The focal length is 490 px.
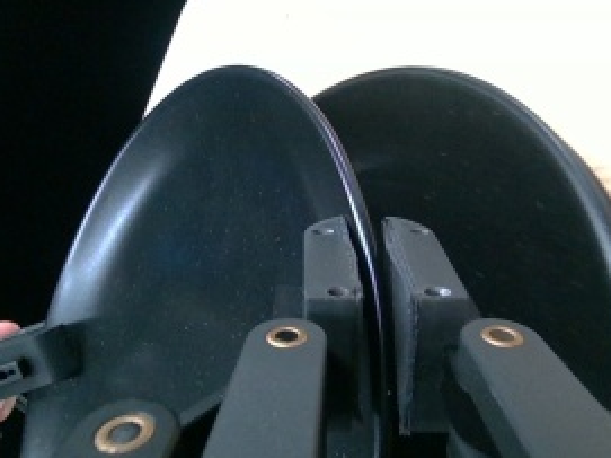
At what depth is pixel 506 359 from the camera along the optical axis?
0.203 ft

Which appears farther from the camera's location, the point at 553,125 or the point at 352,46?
the point at 352,46

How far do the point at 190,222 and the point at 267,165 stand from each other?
2.05 inches

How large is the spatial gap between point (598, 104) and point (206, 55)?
0.420 meters

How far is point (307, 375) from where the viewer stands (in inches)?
2.40

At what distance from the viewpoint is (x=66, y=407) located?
0.229m

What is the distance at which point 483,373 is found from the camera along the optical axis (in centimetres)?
6.0

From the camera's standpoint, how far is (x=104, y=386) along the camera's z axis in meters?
0.219

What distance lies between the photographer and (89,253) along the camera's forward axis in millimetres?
252

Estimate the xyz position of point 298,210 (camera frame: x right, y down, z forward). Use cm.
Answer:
(-0.2, -0.5, 14.6)

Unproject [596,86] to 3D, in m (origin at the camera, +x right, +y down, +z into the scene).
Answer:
(0.085, -0.042, 0.140)

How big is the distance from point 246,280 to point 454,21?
0.138m

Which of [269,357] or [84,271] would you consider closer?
[269,357]

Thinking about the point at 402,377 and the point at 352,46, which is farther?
the point at 352,46

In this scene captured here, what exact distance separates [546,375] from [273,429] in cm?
3.4

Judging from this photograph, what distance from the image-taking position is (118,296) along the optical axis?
0.229 metres

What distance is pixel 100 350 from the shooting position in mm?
228

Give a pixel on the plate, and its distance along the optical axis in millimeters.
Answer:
(208, 242), 190 millimeters
